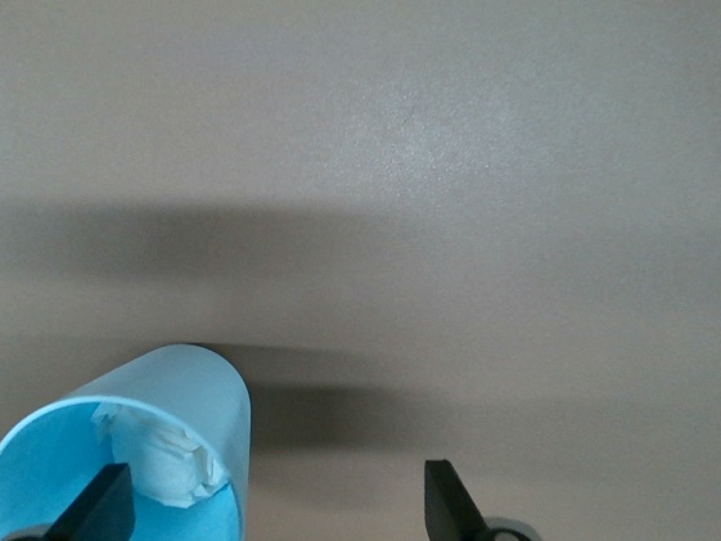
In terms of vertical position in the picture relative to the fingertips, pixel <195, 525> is further down.
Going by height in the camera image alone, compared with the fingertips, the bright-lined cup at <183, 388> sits higher.
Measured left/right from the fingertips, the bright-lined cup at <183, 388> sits 32mm left.
